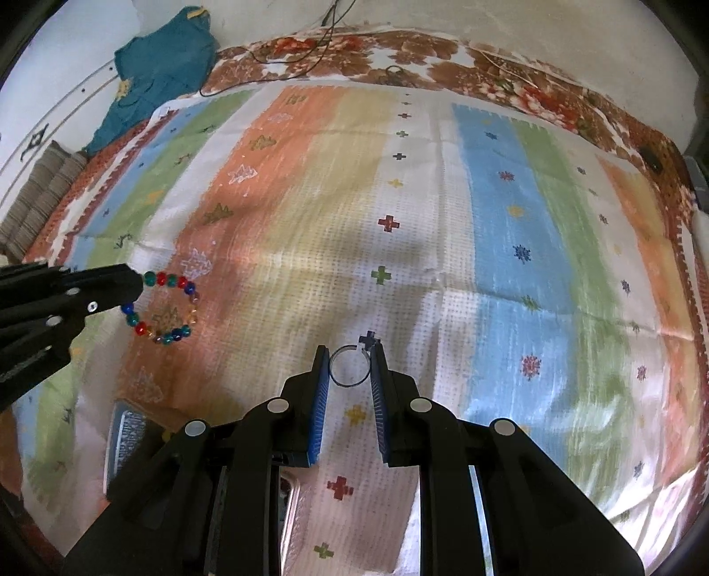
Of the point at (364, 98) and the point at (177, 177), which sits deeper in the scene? the point at (364, 98)
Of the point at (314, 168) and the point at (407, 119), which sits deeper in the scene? the point at (407, 119)
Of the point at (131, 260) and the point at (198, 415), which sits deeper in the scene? the point at (131, 260)
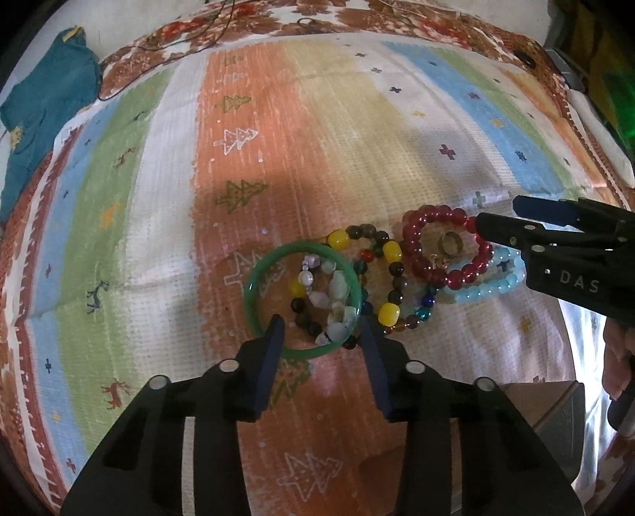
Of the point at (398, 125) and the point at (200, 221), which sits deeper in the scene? the point at (398, 125)
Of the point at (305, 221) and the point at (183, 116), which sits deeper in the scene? the point at (183, 116)
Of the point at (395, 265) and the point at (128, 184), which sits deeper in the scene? the point at (128, 184)
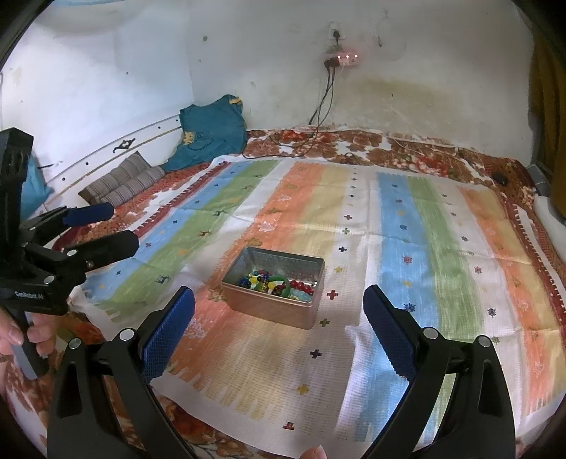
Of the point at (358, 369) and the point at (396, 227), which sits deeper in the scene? the point at (396, 227)
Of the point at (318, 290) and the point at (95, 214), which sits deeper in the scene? the point at (318, 290)
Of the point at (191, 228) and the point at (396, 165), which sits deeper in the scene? the point at (396, 165)
